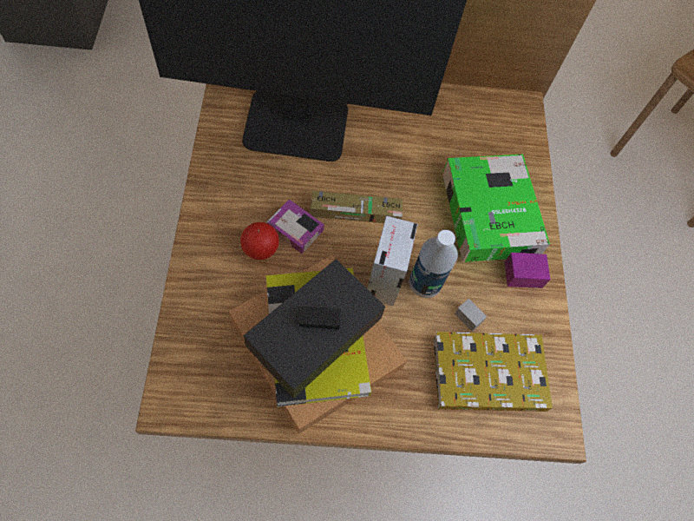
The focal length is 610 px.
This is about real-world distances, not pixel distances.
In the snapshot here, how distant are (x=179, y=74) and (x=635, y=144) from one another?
6.086 feet

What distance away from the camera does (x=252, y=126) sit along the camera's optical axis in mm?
1345

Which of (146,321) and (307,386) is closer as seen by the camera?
(307,386)

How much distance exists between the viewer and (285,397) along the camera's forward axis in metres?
1.02

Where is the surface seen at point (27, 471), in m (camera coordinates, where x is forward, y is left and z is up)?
(1.691, 0.888, -0.584)

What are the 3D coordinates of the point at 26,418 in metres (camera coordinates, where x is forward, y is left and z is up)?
(1.753, 0.923, -0.453)

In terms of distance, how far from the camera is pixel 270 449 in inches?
69.56

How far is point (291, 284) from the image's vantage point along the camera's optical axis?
3.661 feet

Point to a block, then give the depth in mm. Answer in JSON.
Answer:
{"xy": [470, 314], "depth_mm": 1160}

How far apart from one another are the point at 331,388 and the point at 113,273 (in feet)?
3.94

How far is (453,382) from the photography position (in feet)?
3.62

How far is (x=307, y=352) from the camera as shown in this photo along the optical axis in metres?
1.00

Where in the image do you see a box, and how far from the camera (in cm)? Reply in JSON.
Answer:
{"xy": [310, 346], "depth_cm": 100.5}

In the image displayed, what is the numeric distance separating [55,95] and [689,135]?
8.052 feet

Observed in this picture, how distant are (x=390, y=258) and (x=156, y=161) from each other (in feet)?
4.57

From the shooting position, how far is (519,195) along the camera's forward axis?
1.26 meters

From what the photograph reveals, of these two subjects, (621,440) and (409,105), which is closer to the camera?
(409,105)

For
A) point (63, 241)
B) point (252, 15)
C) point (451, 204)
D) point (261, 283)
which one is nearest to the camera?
point (252, 15)

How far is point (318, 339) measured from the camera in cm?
101.1
